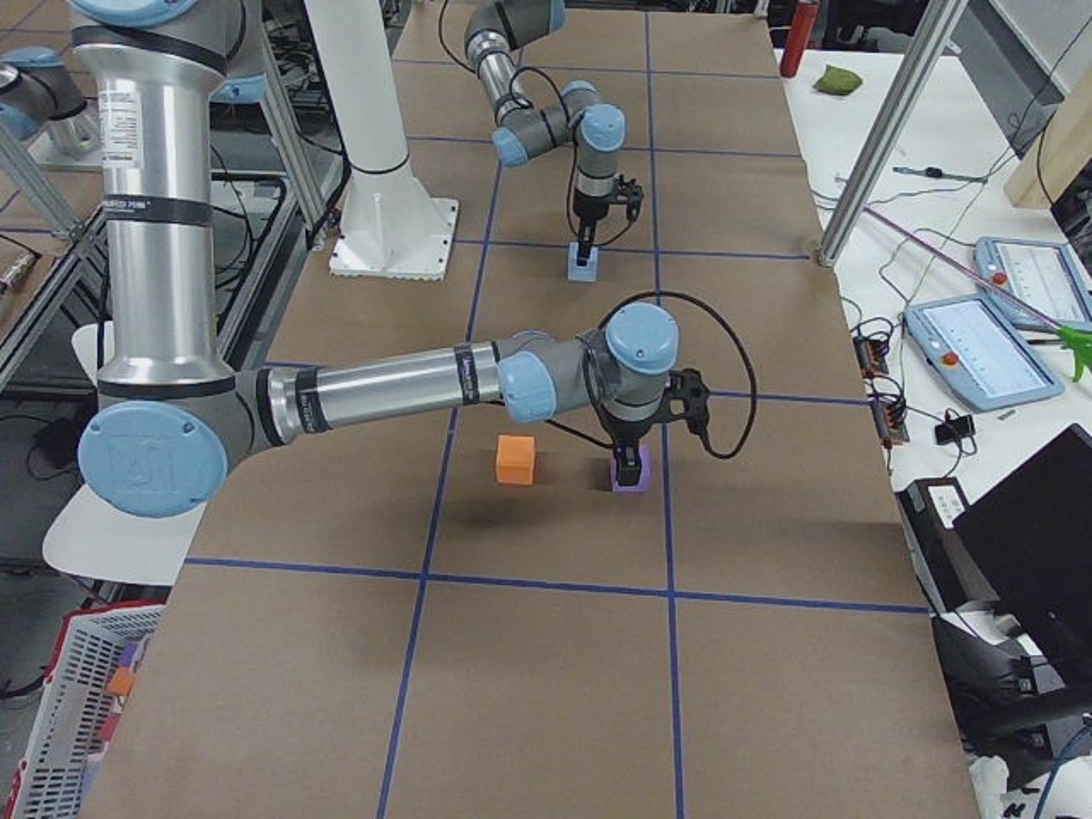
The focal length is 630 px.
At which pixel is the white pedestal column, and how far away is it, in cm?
(389, 224), 136.4 cm
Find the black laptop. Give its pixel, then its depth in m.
(1031, 534), 0.865 m
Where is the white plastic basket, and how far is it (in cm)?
(62, 748), 149.1 cm
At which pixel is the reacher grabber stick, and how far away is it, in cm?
(1079, 338), 134.6 cm
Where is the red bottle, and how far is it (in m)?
(799, 36), 1.986 m
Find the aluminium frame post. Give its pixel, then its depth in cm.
(934, 40), 101.9 cm
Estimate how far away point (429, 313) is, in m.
1.35
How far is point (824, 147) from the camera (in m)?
1.88
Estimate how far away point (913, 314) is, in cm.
145.0
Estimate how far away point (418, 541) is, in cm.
105.6
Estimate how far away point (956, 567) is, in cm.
107.5
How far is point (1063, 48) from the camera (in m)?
3.17
